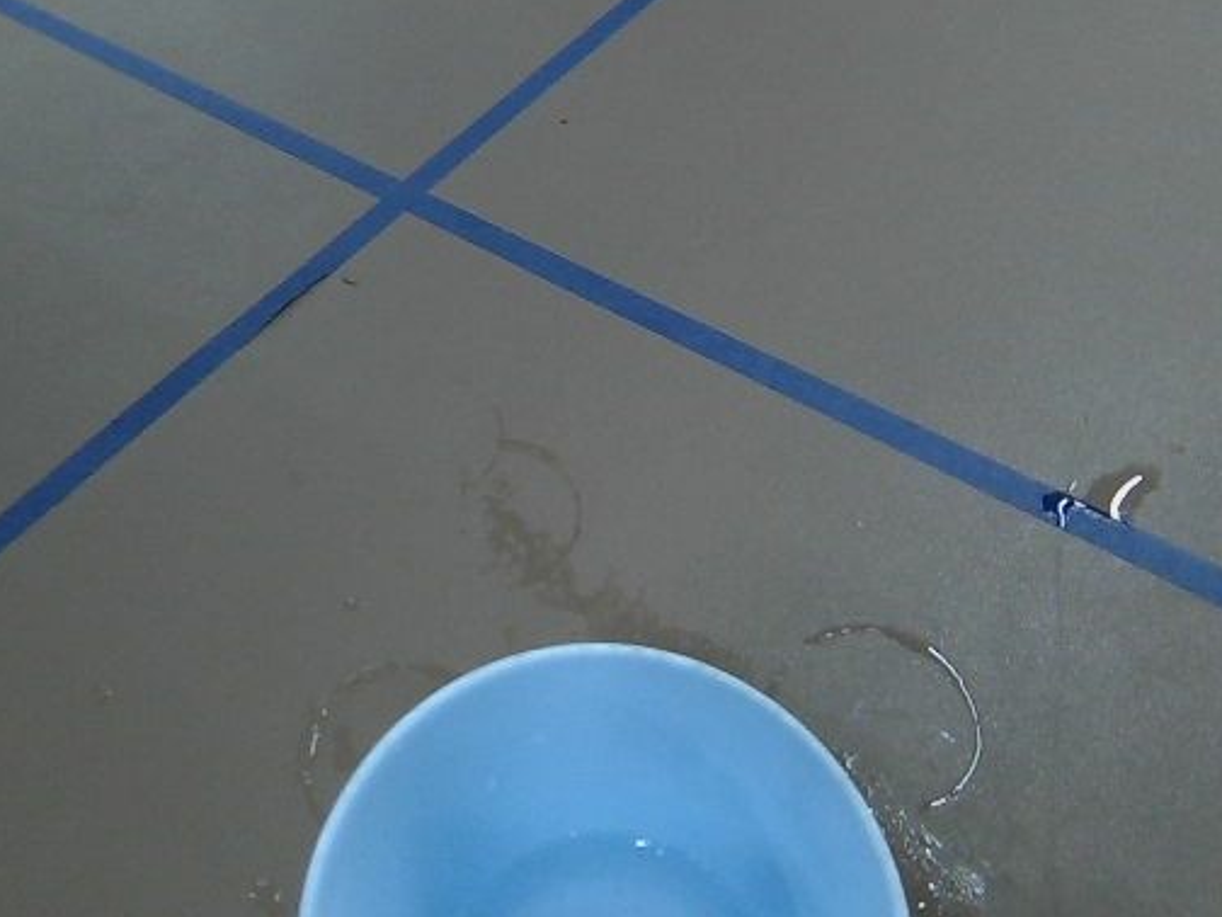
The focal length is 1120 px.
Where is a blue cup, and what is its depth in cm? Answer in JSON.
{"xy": [597, 864], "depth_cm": 21.0}
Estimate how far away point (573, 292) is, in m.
0.32
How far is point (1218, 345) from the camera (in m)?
0.29
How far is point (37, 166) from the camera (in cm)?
37.1
